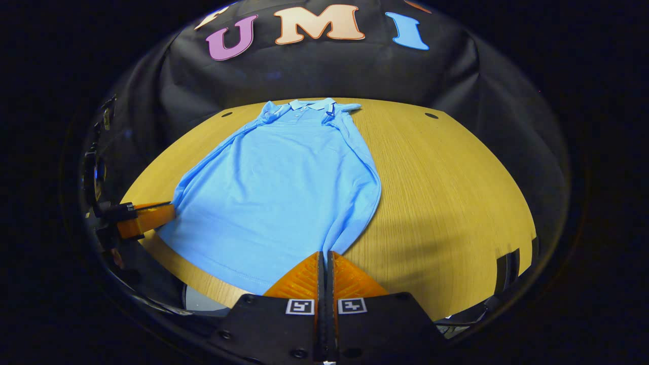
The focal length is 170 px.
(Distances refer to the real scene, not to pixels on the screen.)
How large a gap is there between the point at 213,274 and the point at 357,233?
184 mm

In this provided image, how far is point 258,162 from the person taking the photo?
27.4cm

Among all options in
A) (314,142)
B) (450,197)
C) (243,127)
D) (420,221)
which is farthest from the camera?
(243,127)

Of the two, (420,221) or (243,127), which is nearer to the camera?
(420,221)

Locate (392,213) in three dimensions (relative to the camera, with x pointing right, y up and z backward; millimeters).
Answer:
(84, -38, -187)

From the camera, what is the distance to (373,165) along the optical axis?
0.819 ft

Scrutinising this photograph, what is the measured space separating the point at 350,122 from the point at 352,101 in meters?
0.283

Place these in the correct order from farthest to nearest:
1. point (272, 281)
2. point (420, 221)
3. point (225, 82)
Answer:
1. point (225, 82)
2. point (420, 221)
3. point (272, 281)

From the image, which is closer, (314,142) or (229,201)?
(229,201)

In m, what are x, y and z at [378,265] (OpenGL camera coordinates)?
(0.055, -0.093, -0.143)

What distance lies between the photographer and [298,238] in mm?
173

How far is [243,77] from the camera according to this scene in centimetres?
49.1

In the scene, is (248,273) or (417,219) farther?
(417,219)

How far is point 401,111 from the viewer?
1.553ft

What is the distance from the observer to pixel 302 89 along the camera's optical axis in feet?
1.894

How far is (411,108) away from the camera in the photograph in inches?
20.35

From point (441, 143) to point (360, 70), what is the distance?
466 millimetres

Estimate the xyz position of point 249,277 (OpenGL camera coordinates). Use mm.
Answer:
(-82, -111, -135)

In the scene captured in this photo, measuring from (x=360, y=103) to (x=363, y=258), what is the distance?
23.33 inches

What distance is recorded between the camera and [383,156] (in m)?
0.271

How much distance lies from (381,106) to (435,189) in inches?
17.80

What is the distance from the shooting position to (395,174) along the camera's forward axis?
0.781 ft
